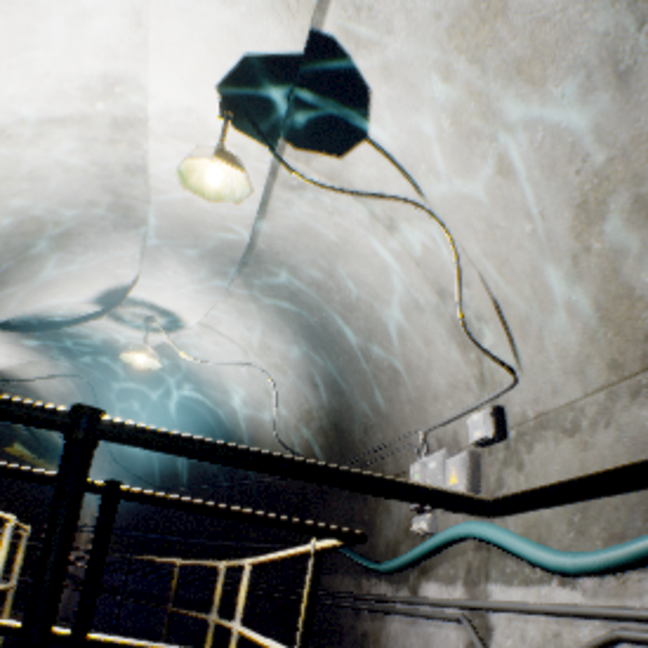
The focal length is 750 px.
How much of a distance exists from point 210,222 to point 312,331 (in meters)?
1.64

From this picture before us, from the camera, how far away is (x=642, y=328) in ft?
11.5

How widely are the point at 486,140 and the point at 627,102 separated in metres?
0.91

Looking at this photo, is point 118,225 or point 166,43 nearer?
point 166,43

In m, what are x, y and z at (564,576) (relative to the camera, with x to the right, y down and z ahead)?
(1.18, 1.24, 3.53)

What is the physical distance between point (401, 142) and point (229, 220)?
1.88 m

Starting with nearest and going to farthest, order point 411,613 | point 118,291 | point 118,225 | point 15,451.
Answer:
point 411,613, point 118,225, point 118,291, point 15,451

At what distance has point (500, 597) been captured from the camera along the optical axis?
4.40 meters

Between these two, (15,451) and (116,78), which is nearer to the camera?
(116,78)

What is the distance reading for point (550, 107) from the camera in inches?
145

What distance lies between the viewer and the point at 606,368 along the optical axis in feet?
12.3

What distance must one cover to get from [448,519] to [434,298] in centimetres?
163

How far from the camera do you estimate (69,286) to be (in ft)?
25.1

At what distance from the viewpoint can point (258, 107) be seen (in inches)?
187

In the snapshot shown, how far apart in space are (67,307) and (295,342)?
2650mm

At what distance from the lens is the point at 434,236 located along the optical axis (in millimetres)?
4953

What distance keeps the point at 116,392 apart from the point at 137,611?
3.18 m

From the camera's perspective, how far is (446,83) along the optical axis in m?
4.09

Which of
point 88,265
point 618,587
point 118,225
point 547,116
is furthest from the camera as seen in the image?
point 88,265

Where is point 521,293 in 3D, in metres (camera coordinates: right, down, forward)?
(1.12, -0.14, 4.39)

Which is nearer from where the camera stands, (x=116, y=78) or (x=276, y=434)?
(x=116, y=78)

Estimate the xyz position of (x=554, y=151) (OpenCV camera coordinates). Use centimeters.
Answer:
(109, -77, 378)

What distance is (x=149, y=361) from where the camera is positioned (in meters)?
8.36
